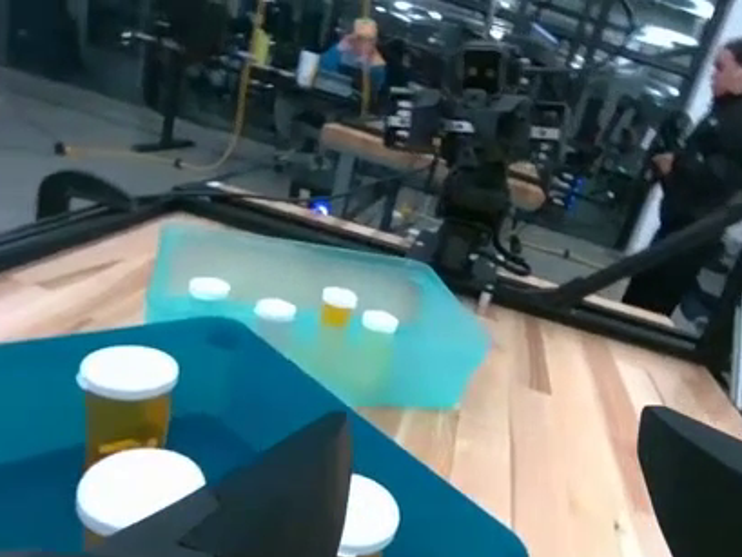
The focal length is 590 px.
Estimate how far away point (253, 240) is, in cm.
55.3
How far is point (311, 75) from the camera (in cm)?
372.9
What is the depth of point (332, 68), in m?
3.665
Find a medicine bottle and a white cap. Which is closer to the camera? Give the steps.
Medicine bottle: pixel (129, 372), depth ≈ 30.1 cm
White cap: pixel (140, 479), depth ≈ 23.5 cm
Comparison: 23.5 < 30.1
Answer: white cap
